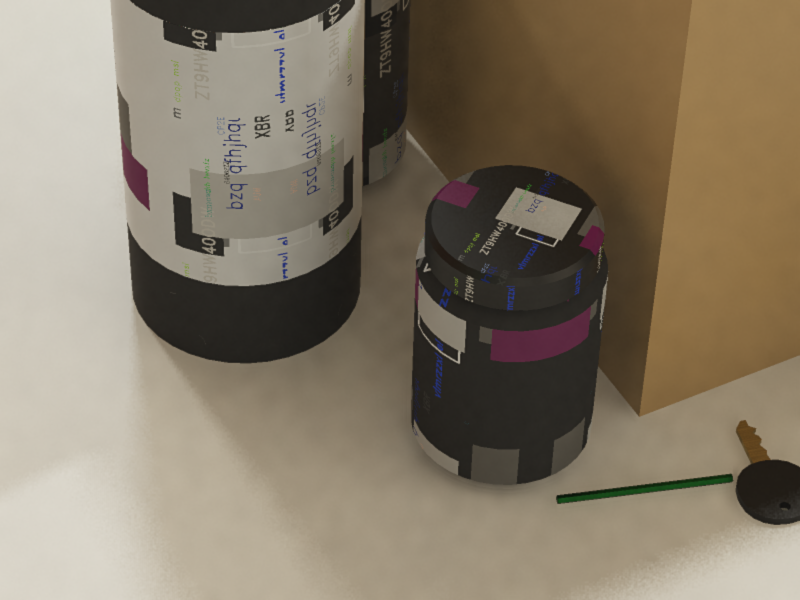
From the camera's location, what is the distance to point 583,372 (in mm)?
859

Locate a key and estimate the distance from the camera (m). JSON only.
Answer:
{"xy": [767, 483], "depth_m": 0.888}

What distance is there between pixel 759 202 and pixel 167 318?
0.732 feet

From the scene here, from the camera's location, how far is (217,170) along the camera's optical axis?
0.86m

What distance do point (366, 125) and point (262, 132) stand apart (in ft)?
0.41

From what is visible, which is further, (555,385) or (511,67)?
(511,67)

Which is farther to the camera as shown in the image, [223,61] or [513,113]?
[513,113]

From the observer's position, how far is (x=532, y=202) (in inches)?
33.24

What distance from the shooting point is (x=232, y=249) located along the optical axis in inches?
35.03

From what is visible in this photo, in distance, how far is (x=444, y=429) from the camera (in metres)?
0.87

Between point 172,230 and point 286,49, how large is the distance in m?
0.10

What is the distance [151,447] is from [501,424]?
0.13m

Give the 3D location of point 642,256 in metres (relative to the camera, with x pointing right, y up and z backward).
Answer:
(0.084, 0.015, -0.871)

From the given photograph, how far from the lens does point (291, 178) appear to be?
2.862ft

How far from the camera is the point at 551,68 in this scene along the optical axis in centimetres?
88.8

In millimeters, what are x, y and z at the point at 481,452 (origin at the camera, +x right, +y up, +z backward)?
(28, -53, -871)

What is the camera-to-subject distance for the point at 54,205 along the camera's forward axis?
3.251 feet
